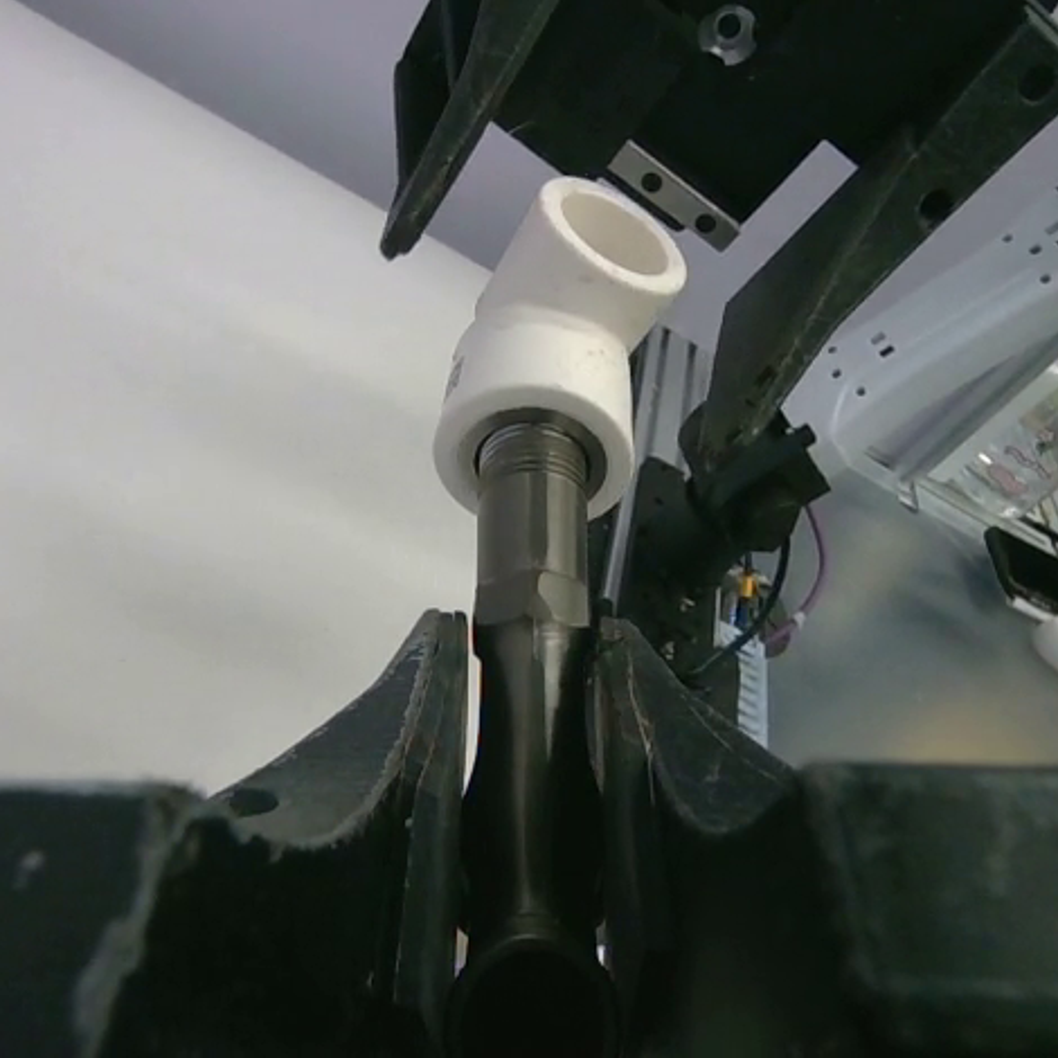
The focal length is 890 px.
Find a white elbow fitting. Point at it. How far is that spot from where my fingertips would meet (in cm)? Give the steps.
Where the fingertips would meet: at (531, 631), depth ~ 14.9 cm
White elbow fitting: at (586, 275), depth ~ 16.8 cm
Ahead = object depth - fingertip depth = 16.8 - 14.9 = 1.9 cm
Right of the fingertips ~ 1.0 cm
Down from the fingertips ~ -6.5 cm
Distance = sqrt(ahead**2 + right**2 + down**2) = sqrt(1.9**2 + 1.0**2 + (-6.5)**2) = 6.8 cm
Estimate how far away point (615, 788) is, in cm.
9.8
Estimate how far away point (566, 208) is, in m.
0.178
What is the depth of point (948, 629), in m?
0.758
